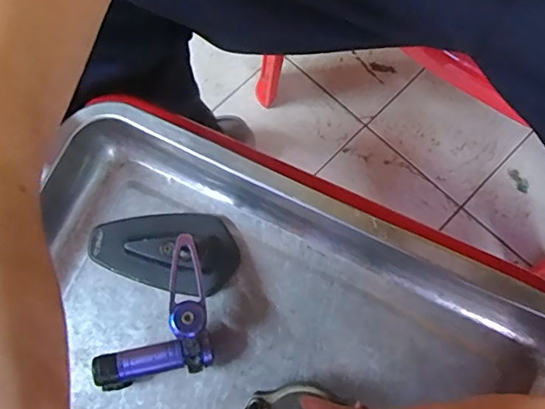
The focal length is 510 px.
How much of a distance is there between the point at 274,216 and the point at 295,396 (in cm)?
12.6

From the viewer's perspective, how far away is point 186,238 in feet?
1.094

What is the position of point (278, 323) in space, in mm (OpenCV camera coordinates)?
(4, 84, 360)

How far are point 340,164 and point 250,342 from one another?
51.0 cm

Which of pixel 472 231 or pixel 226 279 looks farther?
pixel 472 231

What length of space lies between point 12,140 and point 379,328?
28.0 centimetres

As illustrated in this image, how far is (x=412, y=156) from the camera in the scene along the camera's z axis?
0.822 meters

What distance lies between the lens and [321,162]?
82.9cm

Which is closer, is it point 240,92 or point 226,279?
point 226,279

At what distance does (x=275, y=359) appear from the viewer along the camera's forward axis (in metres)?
0.353

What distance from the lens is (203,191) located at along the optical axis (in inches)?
15.08

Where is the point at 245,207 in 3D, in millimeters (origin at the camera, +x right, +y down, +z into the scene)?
(-20, 2, 369)

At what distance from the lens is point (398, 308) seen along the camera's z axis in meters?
0.354

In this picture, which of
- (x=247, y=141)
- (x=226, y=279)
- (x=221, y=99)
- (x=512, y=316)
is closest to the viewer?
(x=512, y=316)

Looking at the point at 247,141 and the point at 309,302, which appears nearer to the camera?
the point at 309,302

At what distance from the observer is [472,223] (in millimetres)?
791

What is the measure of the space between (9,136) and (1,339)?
0.055 meters

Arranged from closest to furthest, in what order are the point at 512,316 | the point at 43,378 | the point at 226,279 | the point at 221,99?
the point at 43,378 → the point at 512,316 → the point at 226,279 → the point at 221,99

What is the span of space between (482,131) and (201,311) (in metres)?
0.670

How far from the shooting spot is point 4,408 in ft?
0.322

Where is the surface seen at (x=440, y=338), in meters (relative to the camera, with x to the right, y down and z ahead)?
(0.115, 0.092, 0.348)

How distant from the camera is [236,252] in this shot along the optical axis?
0.372m

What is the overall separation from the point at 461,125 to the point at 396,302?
56.7 cm
